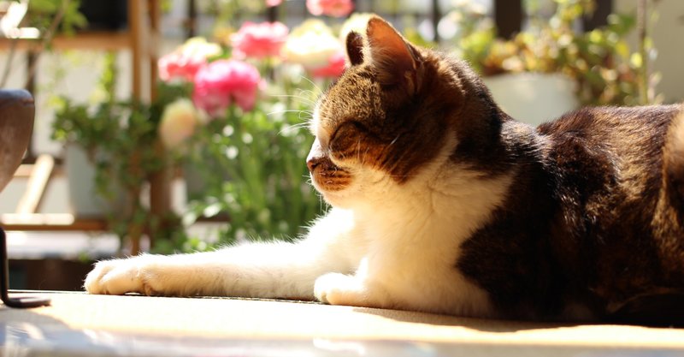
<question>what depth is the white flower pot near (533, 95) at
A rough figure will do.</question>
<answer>The white flower pot near (533, 95) appears at a camera distance of 1.6 m.</answer>
